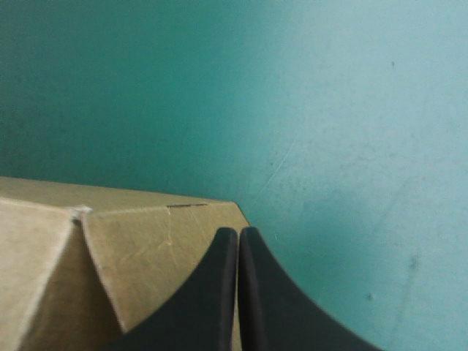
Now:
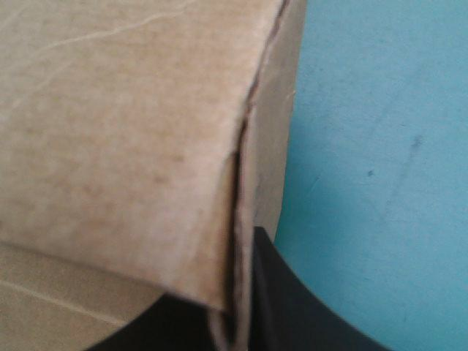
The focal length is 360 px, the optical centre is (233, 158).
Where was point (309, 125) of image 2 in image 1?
[299, 250]
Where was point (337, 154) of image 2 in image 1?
[330, 281]
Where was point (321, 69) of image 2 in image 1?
[305, 194]
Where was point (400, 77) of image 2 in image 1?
[384, 201]
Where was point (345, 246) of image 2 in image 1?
out of view
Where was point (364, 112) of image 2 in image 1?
[353, 237]
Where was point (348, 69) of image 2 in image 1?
[332, 193]
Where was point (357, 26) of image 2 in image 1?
[336, 151]
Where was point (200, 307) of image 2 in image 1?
on the gripper
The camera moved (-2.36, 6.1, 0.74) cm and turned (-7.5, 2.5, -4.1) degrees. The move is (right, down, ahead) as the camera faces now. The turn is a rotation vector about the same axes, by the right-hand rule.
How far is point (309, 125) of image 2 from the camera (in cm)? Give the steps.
Same point in image 1: (299, 250)
Lens distortion: small
Without the rotation = (299, 250) rotated by (7.5, -2.5, 4.1) degrees = (277, 204)
Disparity in y = 204 − 125 = 79 px
Pixels from centre = 204 − 158 = 46 px
Depth = (focal length × move down − pixels from centre × move ahead) / disparity = (360 × 6.1 − 46 × 0.74) / 79 = (2196 − 34.04) / 79 = 2161.96 / 79 = 27.4 cm
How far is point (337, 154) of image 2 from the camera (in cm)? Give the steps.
Same point in image 1: (330, 281)
Lens distortion: small
Without the rotation = (330, 281) rotated by (7.5, -2.5, 4.1) degrees = (303, 235)
Disparity in y = 235 − 154 = 81 px
Pixels from centre = 235 − 158 = 77 px
Depth = (focal length × move down − pixels from centre × move ahead) / disparity = (360 × 6.1 − 77 × 0.74) / 81 = (2196 − 56.98) / 81 = 2139.02 / 81 = 26.4 cm
